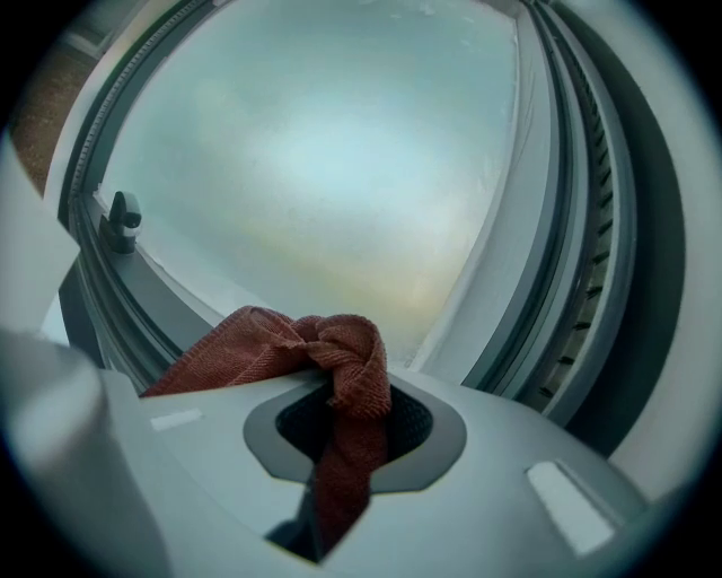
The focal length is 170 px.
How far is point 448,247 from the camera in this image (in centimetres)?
10.8

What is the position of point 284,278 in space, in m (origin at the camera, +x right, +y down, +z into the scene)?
(-0.053, -0.003, 0.115)

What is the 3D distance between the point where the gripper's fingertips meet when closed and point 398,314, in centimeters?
4.7

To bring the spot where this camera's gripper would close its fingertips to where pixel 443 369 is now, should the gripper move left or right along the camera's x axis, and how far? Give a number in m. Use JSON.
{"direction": "right", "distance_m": 0.058}

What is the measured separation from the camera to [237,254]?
4.48 inches

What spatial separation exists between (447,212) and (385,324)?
8.9 centimetres

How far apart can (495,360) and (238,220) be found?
183 mm

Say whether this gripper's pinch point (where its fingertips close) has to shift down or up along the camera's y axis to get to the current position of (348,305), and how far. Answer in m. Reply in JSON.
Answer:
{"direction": "up", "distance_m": 0.037}

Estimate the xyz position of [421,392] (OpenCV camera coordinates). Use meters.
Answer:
(0.027, 0.049, 0.066)

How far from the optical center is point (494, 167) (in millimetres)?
96

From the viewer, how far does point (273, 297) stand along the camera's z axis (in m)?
0.12

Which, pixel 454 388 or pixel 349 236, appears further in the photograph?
pixel 349 236

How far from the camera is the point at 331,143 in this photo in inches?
3.96

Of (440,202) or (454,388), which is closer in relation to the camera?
(454,388)

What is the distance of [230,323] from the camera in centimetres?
9.1

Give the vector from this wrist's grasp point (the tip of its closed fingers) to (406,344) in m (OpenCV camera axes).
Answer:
(0.040, -0.008, 0.010)

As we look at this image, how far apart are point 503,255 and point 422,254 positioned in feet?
0.17

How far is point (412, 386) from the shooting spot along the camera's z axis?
0.07 m

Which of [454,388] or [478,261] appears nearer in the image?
[454,388]

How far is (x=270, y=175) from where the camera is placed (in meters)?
0.10

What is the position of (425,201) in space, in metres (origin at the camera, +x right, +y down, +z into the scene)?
(0.044, -0.055, 0.105)

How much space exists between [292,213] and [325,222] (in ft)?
0.08

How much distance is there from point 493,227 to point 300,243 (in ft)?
0.43

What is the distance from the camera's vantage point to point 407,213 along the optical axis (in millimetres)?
106

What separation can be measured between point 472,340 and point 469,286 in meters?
0.04
